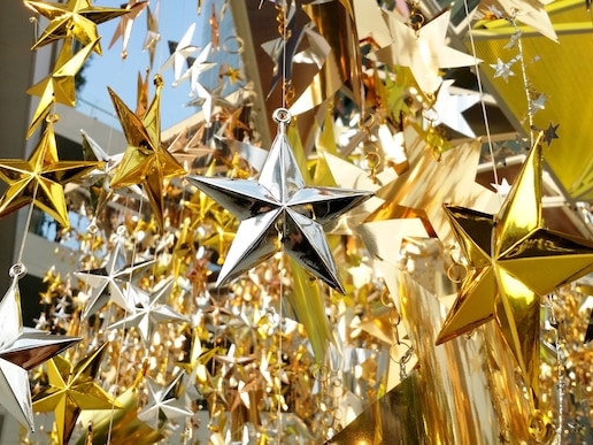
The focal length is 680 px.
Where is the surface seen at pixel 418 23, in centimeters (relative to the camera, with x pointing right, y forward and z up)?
(17, 97, 28)

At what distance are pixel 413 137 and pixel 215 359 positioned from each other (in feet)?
3.30

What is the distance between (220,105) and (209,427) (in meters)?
0.78

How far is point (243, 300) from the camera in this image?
7.69ft

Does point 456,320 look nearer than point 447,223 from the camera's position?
Yes

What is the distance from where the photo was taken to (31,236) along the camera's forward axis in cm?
364

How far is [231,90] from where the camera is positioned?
8.95 ft

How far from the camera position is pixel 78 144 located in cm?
231

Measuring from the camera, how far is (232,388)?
191 cm

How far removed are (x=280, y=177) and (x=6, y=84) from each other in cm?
226

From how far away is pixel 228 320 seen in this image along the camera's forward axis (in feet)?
6.98

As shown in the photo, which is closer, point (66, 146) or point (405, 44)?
point (405, 44)

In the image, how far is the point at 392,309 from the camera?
3.50ft

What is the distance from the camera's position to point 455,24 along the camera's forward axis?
1763 mm

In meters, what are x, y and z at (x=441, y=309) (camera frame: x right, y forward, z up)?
(0.18, 0.86, -0.11)

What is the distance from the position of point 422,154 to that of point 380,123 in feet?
0.54

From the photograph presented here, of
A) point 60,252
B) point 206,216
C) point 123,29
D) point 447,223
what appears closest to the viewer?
point 447,223

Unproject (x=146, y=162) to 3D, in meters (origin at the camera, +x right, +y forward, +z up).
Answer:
(-0.20, 0.90, 0.08)

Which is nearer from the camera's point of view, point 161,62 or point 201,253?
point 161,62

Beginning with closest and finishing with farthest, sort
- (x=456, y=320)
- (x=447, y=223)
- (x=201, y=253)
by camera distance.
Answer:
(x=456, y=320) < (x=447, y=223) < (x=201, y=253)

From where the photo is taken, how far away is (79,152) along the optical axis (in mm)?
2462

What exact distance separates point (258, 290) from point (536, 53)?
1208 mm

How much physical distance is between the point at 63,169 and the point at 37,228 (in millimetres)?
3036
